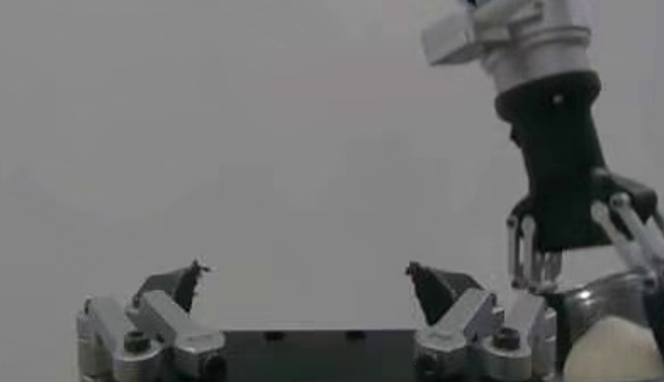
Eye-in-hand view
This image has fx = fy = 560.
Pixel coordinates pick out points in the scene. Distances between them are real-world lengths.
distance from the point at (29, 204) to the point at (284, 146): 27.0 cm.
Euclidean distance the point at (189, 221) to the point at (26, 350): 20.5 cm.
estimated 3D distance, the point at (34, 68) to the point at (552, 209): 49.3 cm.
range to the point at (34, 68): 53.8 cm.
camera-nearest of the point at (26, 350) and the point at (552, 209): The point at (552, 209).
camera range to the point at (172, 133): 58.0 cm.
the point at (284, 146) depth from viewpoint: 61.3 cm.
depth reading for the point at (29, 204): 53.6 cm.
